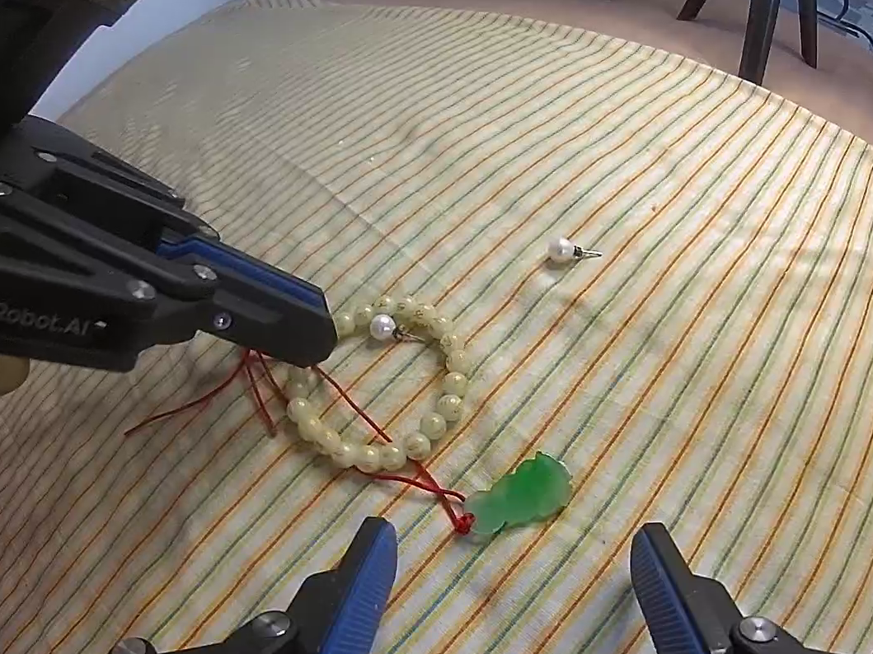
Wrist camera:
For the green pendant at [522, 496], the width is 1.6 cm.
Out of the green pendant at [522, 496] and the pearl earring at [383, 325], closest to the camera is the green pendant.
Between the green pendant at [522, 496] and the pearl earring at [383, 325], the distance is 7.1 cm.
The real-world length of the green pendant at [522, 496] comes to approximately 3.2 cm.
